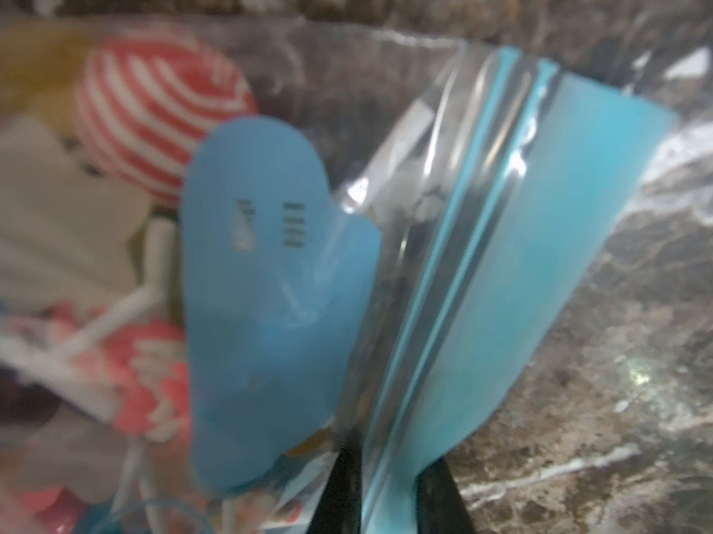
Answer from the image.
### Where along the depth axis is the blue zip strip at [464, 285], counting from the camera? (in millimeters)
69 mm, roughly.

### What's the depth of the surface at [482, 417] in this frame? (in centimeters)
Somewhere near 8.4 cm.

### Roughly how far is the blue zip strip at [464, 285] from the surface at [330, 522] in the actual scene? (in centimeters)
roughly 5.0 cm

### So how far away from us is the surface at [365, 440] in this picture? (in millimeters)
About 89 mm.

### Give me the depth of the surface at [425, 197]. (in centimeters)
The surface at [425, 197] sits about 6.3 cm away.

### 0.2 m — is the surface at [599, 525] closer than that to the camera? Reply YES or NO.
YES

